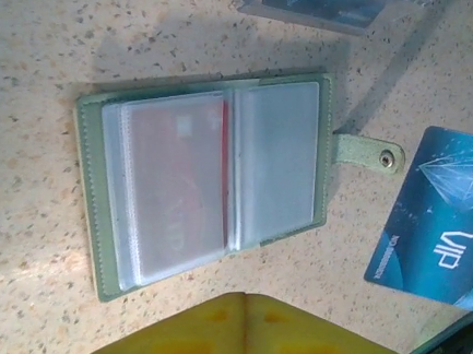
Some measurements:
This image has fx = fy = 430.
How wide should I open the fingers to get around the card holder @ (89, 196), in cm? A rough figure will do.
Probably around 10 cm.
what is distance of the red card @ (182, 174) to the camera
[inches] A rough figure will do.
Somewhere near 9 in.
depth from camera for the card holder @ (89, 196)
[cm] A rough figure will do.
Depth: 19 cm.
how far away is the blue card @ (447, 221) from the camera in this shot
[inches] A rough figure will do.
I'd estimate 7 in.
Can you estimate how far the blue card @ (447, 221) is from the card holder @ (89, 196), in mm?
About 157 mm, straight-line.
